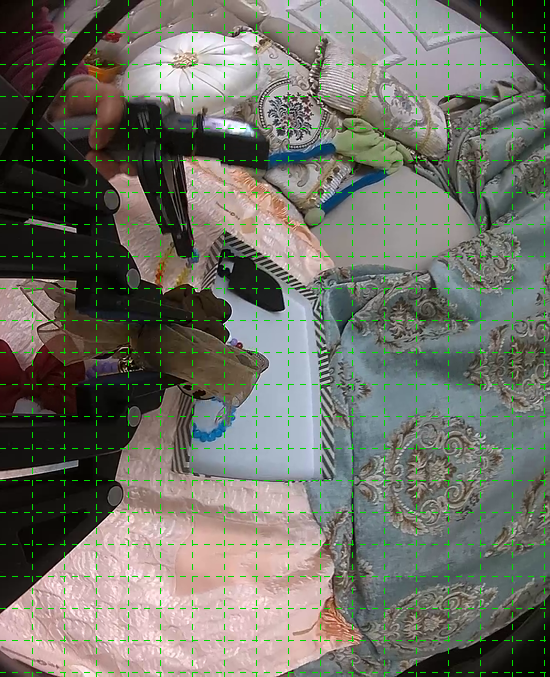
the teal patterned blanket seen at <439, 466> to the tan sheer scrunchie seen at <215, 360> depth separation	188mm.
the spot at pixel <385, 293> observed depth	470mm.
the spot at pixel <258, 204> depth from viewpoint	556mm.
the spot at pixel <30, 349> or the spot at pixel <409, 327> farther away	The spot at pixel <409, 327>.
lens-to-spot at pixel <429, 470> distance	307mm.
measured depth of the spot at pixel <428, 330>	441mm.
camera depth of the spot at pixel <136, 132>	123mm.
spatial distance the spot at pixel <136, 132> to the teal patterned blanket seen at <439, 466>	545mm.
